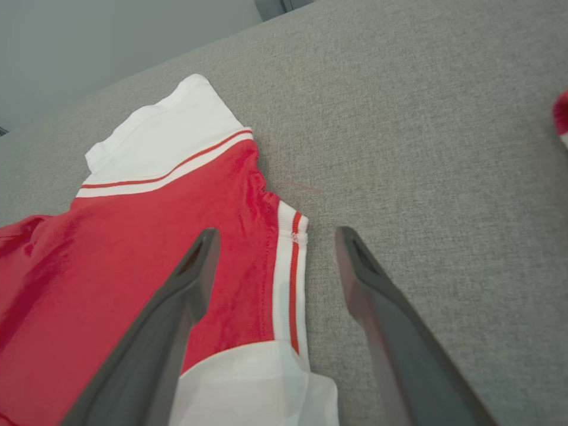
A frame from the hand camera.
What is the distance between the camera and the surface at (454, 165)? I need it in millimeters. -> 156
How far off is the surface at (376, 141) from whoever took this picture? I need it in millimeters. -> 176
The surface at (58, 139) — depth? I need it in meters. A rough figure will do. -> 0.33
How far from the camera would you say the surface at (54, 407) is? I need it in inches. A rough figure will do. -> 7
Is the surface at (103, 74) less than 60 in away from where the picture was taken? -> Yes.
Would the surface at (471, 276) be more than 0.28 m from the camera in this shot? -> No.
